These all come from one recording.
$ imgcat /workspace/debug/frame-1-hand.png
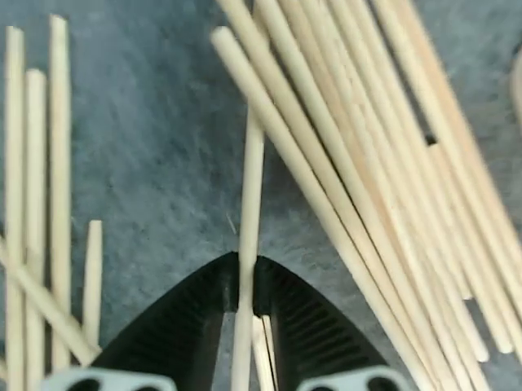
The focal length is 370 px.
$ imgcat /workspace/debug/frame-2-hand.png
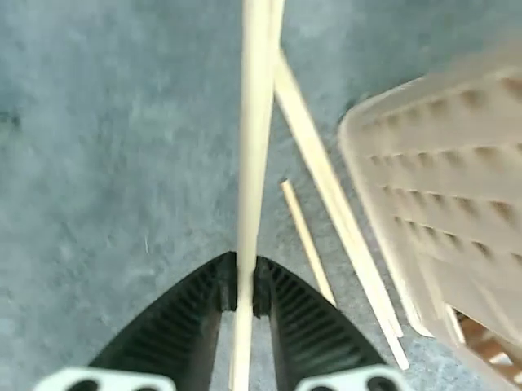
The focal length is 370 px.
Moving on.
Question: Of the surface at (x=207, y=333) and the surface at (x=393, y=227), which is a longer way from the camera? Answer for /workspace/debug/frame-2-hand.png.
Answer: The surface at (x=393, y=227) is farther.

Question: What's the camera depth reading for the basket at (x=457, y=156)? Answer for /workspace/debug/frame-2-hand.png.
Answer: Around 109 millimeters.

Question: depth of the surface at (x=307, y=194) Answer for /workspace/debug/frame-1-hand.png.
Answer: I'd say 135 millimeters.

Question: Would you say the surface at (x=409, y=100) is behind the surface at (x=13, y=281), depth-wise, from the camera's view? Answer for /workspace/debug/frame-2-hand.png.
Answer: no

